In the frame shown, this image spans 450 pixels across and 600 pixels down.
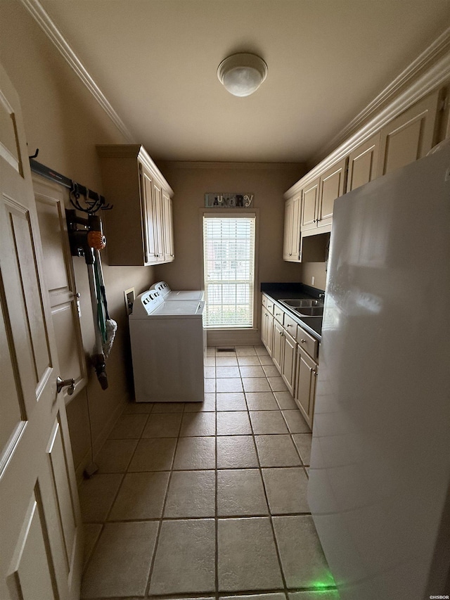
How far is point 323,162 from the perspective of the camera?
216 centimetres

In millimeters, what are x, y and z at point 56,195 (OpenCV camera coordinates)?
(-958, -592, 1314)

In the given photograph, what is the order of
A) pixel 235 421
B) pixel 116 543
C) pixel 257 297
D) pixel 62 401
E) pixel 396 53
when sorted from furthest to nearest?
pixel 257 297
pixel 235 421
pixel 396 53
pixel 116 543
pixel 62 401

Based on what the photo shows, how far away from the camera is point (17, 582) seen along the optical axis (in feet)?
1.73

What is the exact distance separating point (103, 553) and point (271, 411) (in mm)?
1509

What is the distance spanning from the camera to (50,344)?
37.0 inches

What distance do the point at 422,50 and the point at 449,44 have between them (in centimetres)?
13

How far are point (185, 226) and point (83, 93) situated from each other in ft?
6.30

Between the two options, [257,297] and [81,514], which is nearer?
[81,514]

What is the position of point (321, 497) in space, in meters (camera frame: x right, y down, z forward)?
(0.47, 0.96, 1.12)

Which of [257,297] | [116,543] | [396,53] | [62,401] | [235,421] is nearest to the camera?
[62,401]

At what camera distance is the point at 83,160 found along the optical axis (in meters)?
1.64

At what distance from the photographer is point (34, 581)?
0.61 metres

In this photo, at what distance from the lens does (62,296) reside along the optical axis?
134 cm

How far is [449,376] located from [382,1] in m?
1.79

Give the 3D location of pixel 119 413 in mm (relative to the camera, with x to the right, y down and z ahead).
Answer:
(-996, 1079, 2189)

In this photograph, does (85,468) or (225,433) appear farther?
(225,433)

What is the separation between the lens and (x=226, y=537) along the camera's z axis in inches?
48.4

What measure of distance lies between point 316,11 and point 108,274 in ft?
6.92

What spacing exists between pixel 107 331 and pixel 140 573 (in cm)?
133

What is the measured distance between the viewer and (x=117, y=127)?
2.18m

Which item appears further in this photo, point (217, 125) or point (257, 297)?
point (257, 297)

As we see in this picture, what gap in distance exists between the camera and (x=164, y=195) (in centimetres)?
291
